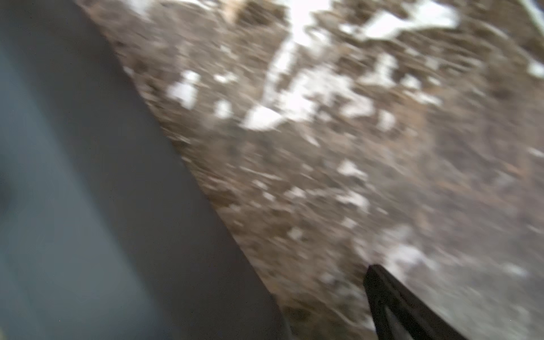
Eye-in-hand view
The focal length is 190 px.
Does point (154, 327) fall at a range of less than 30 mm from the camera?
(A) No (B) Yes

A

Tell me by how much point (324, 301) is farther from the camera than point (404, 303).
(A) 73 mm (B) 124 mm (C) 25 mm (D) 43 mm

C

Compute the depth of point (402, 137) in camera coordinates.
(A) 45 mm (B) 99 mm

B

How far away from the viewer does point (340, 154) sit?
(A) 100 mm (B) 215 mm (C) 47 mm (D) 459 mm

A

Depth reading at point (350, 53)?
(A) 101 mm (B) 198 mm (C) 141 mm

A

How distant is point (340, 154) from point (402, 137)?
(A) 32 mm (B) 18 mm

A

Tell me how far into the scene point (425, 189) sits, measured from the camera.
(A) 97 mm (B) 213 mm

A

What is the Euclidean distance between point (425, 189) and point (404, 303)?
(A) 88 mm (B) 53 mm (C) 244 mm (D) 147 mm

B

